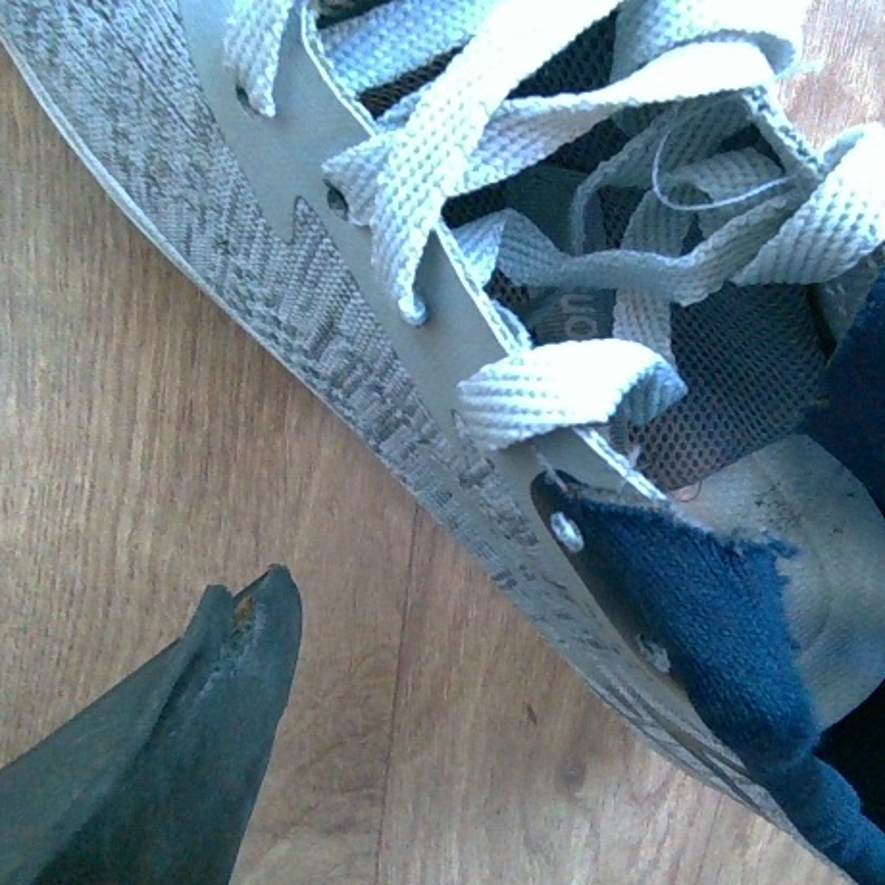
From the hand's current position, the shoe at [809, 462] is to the right.
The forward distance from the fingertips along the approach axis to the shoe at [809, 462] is 5.3 cm.
